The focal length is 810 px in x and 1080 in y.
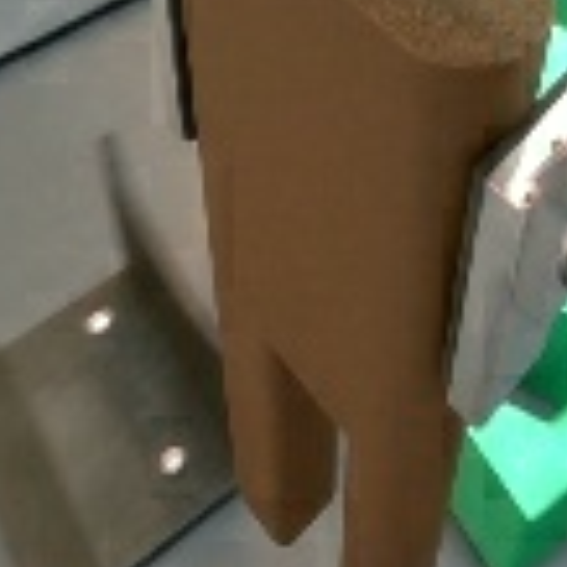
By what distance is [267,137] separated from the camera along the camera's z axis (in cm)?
13.6

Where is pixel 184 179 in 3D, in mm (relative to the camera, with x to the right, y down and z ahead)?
(-57, -45, 482)

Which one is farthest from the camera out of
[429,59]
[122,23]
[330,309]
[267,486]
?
[122,23]

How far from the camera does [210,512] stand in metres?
0.37

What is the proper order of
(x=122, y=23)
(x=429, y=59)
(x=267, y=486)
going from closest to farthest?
(x=429, y=59)
(x=267, y=486)
(x=122, y=23)

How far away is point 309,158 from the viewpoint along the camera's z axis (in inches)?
5.04

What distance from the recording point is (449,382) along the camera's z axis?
0.13m

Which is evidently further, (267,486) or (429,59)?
(267,486)

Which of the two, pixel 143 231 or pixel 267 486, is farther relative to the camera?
pixel 143 231

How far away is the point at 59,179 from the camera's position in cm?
48.4

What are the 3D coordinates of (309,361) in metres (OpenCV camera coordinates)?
(0.005, 0.012, 0.159)

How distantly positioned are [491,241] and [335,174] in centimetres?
2.7

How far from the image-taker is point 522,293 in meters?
0.11

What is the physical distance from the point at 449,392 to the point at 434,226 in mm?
29

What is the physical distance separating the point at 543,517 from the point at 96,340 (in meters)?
0.23

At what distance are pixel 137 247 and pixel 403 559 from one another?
9.72 inches

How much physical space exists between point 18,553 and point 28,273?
6.18 inches

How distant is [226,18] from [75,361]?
0.30 meters

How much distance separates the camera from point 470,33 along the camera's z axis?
0.10 metres

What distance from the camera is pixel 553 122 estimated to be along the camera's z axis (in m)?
0.10

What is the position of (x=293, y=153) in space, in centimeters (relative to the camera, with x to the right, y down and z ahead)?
(0.2, -1.5, 13.2)

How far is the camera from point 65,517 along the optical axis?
0.36 m

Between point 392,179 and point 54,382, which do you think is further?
point 54,382
